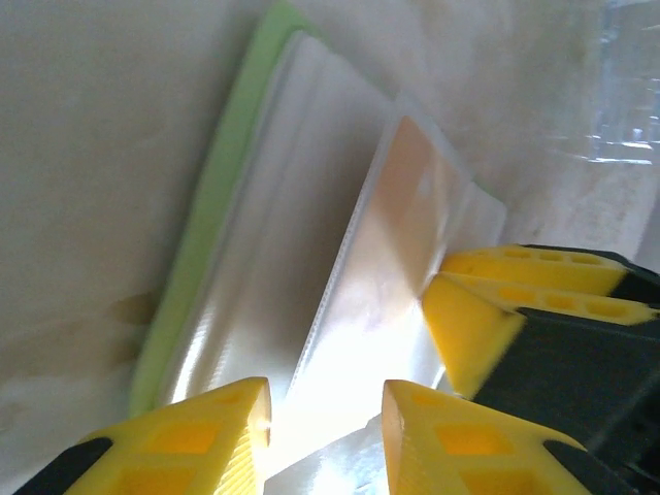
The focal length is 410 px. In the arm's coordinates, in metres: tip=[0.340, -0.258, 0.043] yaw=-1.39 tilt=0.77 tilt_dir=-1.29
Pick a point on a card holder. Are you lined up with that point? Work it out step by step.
Card holder: at (222, 206)
Where the gripper would land if it went straight down: (259, 349)
Error right in the image: about -0.007 m
Error up in the image: about 0.042 m
Image right, in the arm's axes = (cos(yaw), sin(yaw)) = (cos(-1.39), sin(-1.39)) = (0.180, -0.984)
Image up, in the arm's axes = (-sin(yaw), cos(yaw)) = (0.984, 0.180)
Move = error right * image right + error up * image up = -0.007 * (0.180, -0.984) + 0.042 * (0.984, 0.180) = (0.040, 0.014) m
New position = tip + move = (0.340, -0.258) + (0.040, 0.014) = (0.380, -0.244) m
Distance to move = sqrt(0.040^2 + 0.014^2) = 0.042 m
Lined up (within 0.02 m)? 0.042 >= 0.02, so no
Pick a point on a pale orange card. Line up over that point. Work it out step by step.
Pale orange card: at (402, 227)
Where the gripper would land if it went straight down: (259, 349)
Error right in the image: about 0.051 m
Error up in the image: about 0.025 m
Image right, in the arm's axes = (cos(yaw), sin(yaw)) = (cos(-1.39), sin(-1.39)) = (0.180, -0.984)
Image up, in the arm's axes = (-sin(yaw), cos(yaw)) = (0.984, 0.180)
Move = error right * image right + error up * image up = 0.051 * (0.180, -0.984) + 0.025 * (0.984, 0.180) = (0.034, -0.046) m
New position = tip + move = (0.340, -0.258) + (0.034, -0.046) = (0.374, -0.304) m
Distance to move = sqrt(0.034^2 + (-0.046)^2) = 0.057 m
Lined up before the move (within 0.02 m)? 0.057 >= 0.02, so no
